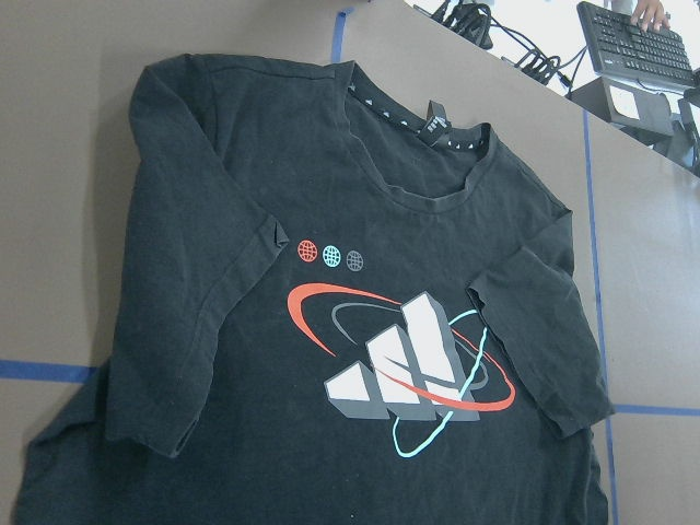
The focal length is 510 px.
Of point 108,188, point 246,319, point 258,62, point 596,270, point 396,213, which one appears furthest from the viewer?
point 596,270

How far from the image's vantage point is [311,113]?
0.43 meters

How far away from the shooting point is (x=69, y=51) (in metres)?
0.34

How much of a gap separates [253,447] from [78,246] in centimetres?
17.4

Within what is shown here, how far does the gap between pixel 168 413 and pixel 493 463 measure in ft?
1.03

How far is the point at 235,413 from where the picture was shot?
0.35m

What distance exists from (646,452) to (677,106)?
786 millimetres

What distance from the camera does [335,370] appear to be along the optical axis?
399mm

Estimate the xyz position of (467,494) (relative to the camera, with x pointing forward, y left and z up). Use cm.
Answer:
(44.7, -10.3, -20.2)

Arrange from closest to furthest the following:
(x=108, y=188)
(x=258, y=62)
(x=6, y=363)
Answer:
(x=6, y=363)
(x=108, y=188)
(x=258, y=62)

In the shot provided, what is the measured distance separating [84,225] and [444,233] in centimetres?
31.2

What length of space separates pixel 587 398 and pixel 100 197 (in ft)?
1.59

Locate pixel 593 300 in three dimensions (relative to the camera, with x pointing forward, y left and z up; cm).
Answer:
(62.5, -29.8, -4.3)

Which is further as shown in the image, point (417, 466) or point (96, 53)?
point (417, 466)

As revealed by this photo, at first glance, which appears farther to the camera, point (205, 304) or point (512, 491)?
point (512, 491)

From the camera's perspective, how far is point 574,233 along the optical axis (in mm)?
631

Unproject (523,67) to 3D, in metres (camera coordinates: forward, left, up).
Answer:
(0.748, -0.254, 0.292)

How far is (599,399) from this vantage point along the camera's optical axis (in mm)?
527

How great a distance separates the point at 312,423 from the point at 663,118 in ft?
3.01

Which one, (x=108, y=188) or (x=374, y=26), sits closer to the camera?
(x=108, y=188)

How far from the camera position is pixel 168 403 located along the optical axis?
0.29 metres

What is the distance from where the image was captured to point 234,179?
1.255 feet

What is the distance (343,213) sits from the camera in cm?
43.3
